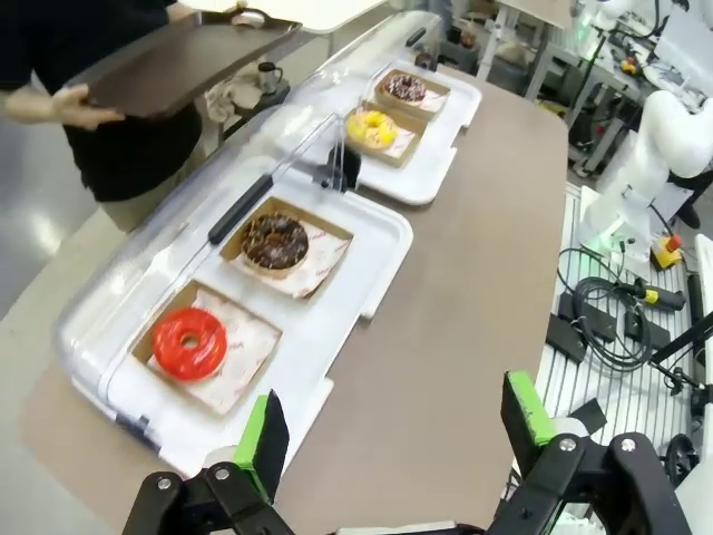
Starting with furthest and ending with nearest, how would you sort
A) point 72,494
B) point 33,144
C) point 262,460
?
point 33,144, point 72,494, point 262,460

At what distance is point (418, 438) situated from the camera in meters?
0.453

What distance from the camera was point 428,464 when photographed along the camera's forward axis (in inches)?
17.18

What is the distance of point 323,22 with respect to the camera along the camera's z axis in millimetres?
1055

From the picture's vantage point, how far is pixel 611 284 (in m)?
0.801

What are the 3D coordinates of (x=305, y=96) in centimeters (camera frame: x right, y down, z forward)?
(-6.9, -24.6, 52.4)

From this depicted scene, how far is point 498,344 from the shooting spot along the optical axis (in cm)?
53.5

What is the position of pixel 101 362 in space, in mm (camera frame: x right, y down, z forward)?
(-210, 74, 284)

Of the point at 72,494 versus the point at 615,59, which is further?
the point at 615,59

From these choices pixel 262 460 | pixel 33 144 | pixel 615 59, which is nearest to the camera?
pixel 262 460

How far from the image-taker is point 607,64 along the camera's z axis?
172.4cm

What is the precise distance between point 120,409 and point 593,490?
0.479m

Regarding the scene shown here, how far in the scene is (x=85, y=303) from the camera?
1.004 ft

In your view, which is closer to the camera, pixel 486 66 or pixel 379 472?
pixel 379 472

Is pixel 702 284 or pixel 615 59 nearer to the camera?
pixel 702 284

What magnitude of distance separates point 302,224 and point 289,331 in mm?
167

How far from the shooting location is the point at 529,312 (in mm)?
573

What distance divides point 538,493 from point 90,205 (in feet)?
6.907

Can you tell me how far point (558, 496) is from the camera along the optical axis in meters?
0.071

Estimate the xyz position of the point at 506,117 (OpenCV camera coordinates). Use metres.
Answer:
(0.357, -0.368, 0.862)

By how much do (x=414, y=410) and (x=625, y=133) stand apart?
2.369m

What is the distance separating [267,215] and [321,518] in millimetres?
395

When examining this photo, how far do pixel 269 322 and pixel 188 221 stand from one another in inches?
7.15
